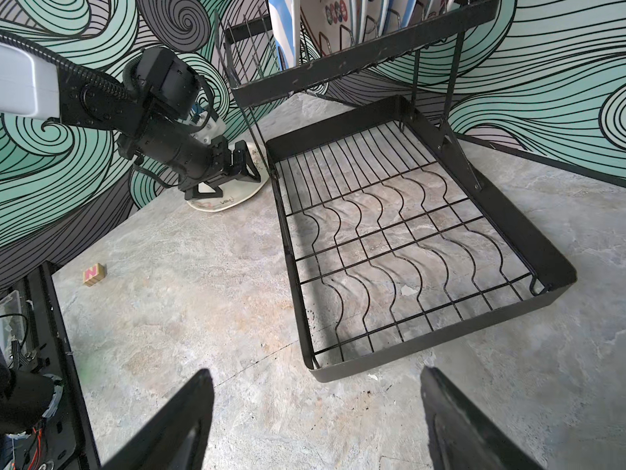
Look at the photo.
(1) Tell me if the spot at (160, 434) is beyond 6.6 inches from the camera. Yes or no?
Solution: no
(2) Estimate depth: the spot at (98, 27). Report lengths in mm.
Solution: 469 millimeters
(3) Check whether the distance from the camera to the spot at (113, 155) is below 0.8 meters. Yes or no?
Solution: yes
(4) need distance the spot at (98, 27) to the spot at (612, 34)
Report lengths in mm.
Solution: 781 millimeters
